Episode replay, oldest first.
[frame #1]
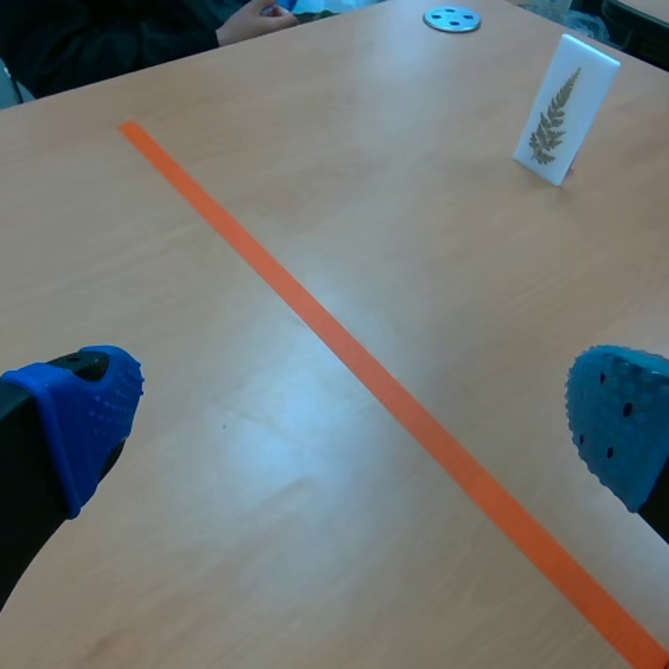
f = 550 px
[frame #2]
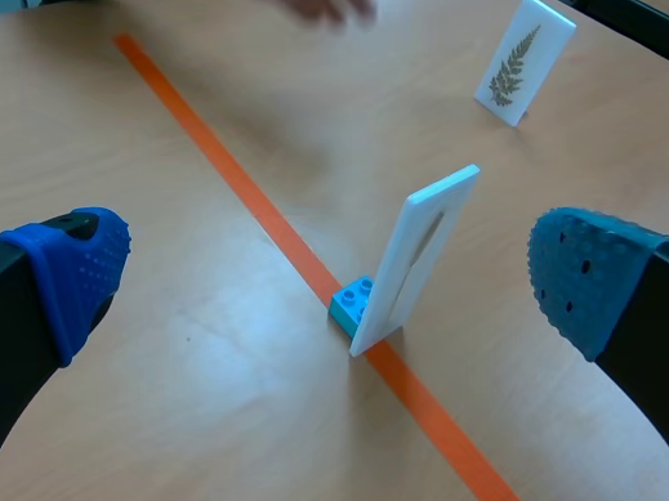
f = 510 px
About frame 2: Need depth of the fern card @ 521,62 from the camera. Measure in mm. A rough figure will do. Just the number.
479
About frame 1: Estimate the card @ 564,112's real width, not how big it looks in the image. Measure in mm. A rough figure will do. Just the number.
55
